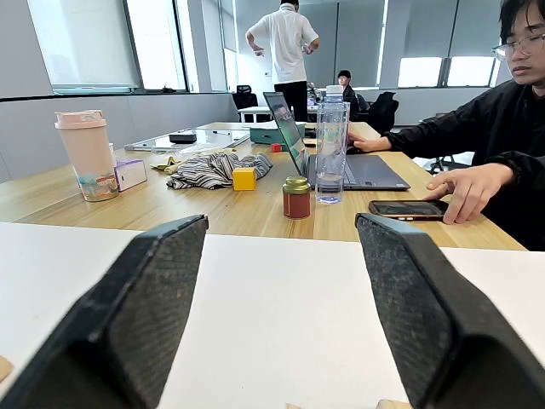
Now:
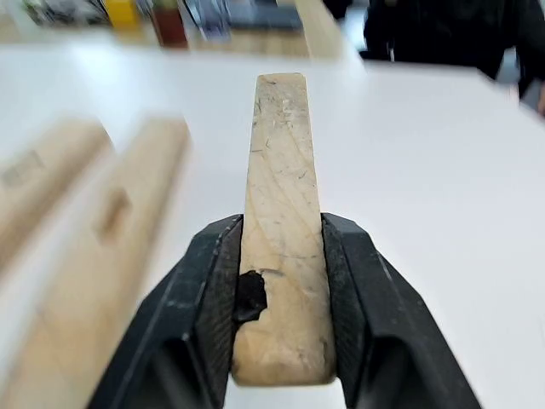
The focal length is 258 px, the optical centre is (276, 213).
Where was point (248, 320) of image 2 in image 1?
moved
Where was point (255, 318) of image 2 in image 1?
moved
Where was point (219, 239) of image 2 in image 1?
on the gripper
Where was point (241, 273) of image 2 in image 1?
moved
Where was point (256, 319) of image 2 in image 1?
moved
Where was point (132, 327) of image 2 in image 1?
on the gripper
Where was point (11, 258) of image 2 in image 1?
out of view
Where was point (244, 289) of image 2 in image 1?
moved
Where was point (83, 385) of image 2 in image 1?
out of view
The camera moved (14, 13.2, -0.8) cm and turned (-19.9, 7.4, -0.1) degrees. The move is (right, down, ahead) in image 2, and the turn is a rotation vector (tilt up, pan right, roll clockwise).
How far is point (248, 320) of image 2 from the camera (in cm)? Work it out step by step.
In image 1: it moved, so can't triangulate
Depth ≈ 7.2 cm
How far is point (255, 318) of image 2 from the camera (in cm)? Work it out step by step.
In image 1: it moved, so can't triangulate
Depth ≈ 7.2 cm
